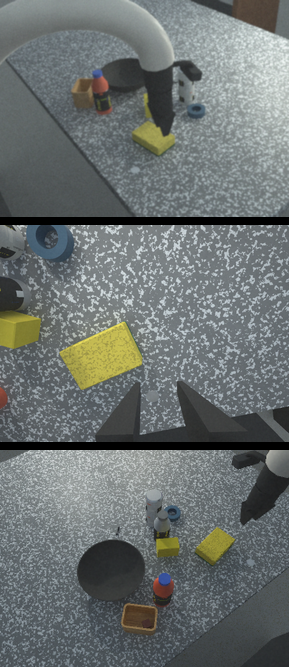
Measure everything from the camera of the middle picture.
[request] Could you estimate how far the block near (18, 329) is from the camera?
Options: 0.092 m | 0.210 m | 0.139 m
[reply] 0.210 m
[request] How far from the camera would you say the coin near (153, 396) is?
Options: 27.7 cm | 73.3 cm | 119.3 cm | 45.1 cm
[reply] 27.7 cm
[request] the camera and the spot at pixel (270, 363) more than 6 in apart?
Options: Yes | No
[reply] Yes
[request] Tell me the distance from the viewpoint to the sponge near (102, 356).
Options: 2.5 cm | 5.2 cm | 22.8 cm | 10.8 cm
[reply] 22.8 cm
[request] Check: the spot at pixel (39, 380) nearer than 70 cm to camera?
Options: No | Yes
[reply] Yes
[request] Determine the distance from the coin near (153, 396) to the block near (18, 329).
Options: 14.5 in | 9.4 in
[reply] 9.4 in
